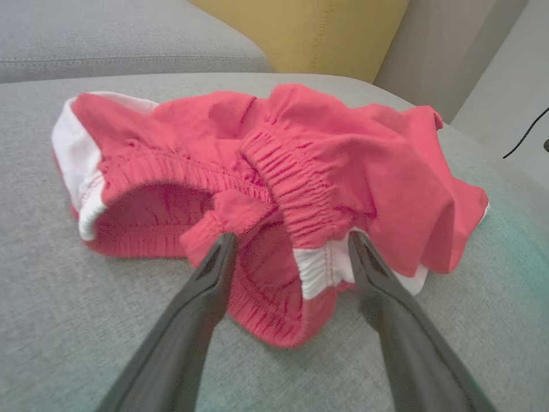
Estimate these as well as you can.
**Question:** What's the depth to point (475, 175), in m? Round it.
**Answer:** 0.33 meters

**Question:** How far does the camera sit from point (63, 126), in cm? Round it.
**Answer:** 13 centimeters

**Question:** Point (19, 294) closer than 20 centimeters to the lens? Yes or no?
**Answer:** yes

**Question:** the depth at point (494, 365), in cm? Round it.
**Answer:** 16 centimeters

